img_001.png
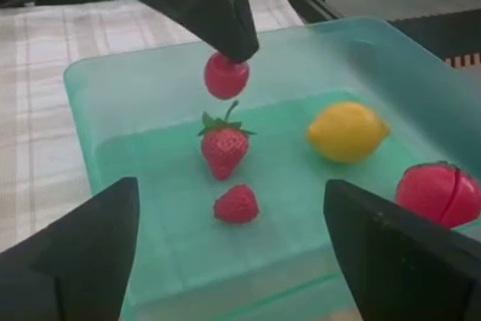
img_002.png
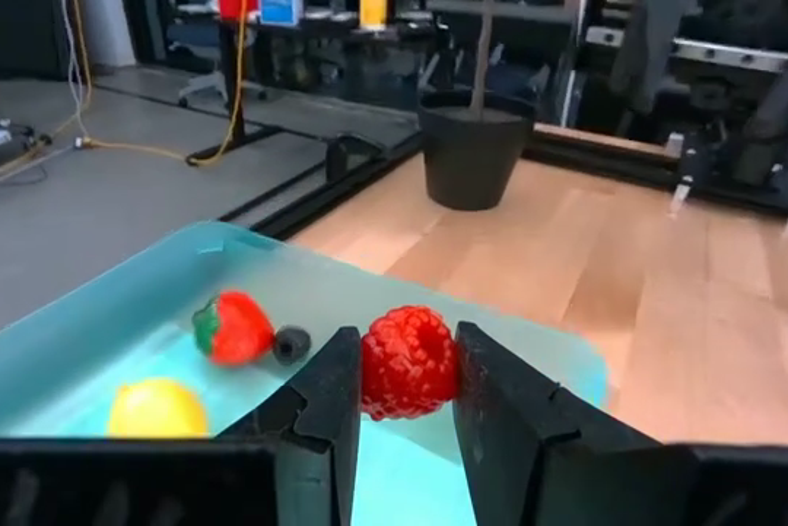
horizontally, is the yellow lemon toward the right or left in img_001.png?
Right.
